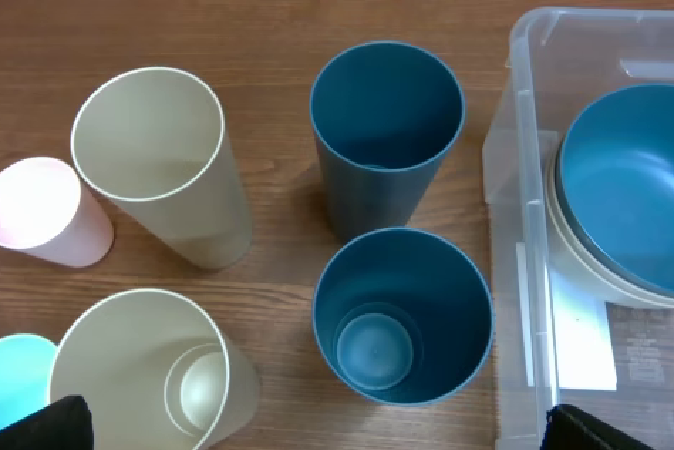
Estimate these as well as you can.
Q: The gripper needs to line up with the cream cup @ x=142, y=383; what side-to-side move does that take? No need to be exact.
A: 128mm to the left
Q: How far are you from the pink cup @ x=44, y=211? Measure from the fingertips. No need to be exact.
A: 356mm
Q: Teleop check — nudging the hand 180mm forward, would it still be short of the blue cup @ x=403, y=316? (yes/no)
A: Yes
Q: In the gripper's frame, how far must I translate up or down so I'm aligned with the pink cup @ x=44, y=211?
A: 56mm down
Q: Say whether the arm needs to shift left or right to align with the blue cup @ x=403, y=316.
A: Right
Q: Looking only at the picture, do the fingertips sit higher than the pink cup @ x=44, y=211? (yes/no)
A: No
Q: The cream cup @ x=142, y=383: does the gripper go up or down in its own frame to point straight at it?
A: Down
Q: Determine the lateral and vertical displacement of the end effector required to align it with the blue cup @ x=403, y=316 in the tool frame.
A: 65mm to the right, then 135mm down
